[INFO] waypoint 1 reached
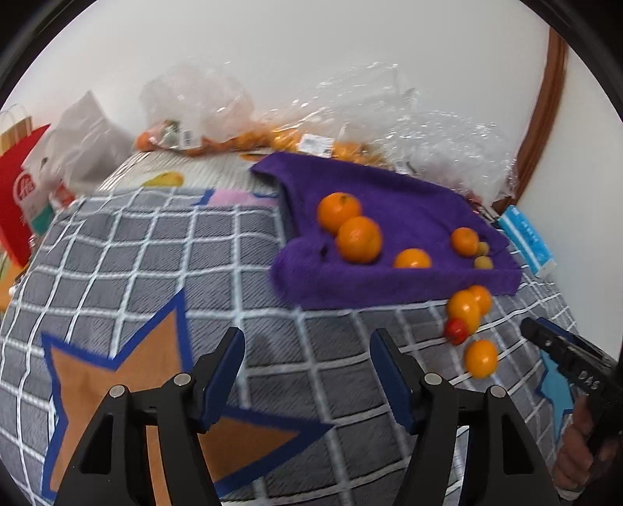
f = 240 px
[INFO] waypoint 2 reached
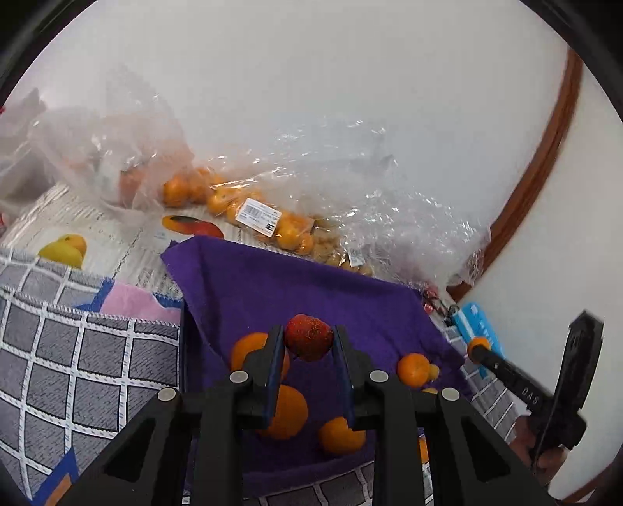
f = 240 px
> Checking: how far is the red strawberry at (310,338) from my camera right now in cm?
11 centimeters
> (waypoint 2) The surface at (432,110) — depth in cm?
34 centimeters
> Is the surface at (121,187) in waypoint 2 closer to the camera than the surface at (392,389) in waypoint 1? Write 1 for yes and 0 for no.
0
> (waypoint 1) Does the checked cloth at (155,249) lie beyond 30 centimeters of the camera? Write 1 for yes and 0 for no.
0
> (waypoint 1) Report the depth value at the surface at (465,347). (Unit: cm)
17 centimeters
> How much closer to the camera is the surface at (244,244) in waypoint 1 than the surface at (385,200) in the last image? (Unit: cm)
16 centimeters
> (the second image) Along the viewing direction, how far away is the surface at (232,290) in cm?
22 centimeters
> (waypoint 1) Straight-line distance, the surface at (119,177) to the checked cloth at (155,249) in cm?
19 centimeters
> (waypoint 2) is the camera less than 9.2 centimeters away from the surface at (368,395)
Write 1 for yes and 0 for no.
1
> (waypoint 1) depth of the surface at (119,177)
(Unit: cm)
24 centimeters
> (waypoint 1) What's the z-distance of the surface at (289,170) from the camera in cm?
28 centimeters
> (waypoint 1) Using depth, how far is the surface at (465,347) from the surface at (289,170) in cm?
27 centimeters
